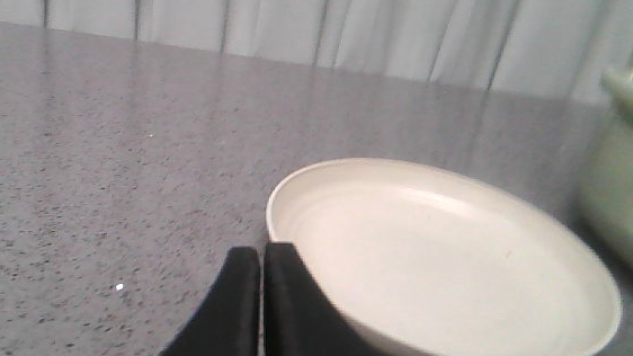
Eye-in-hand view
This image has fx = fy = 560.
The shallow pale round plate at <454, 275>, relative to the gripper: left side or right side?
Right
Give the along-axis distance from the fingertip plane to the pale green round cooking pot at <606, 185>.
Approx. 22.9 cm
How much farther forward along the gripper's pointing direction is the shallow pale round plate at <454, 275> than the fingertips?
Approx. 17.6 cm
Is the pale green round cooking pot at <606, 185> located on the left relative to the gripper in this image? Yes or no?
No
